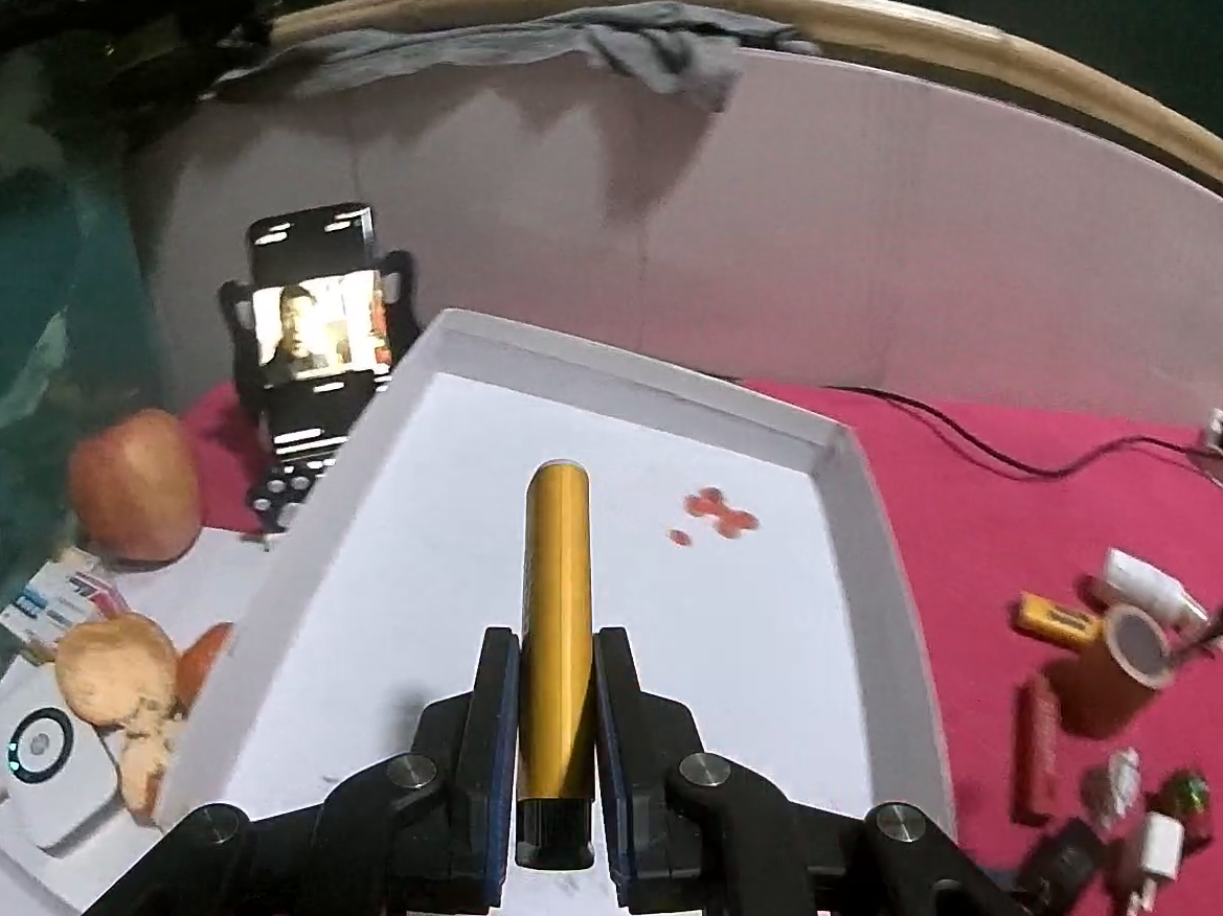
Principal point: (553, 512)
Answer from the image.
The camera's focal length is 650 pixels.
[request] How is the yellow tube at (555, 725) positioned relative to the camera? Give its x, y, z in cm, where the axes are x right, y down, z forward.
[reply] 0.1, 3.7, 10.0
